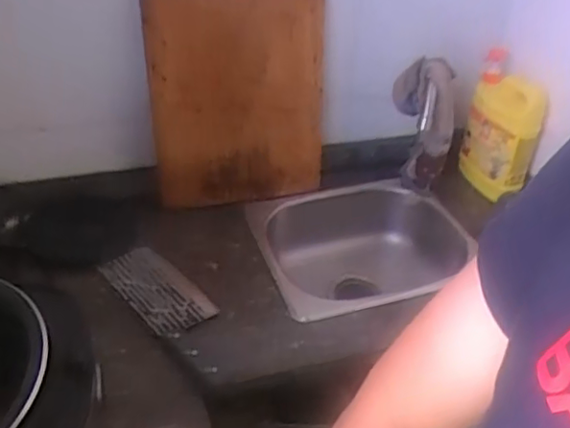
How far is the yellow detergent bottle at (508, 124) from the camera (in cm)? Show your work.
Edge pixels: (508, 51), (469, 183)
Physical size ≈ 24.5 cm
Apparent size = √((508 − 469)² + (183 − 51)²) = 138 px
Focal length ≈ 620 px
Distance from the camera = focal length × physical size ÷ apparent size = 620 × 24.5 ÷ 138 = 110.1 cm
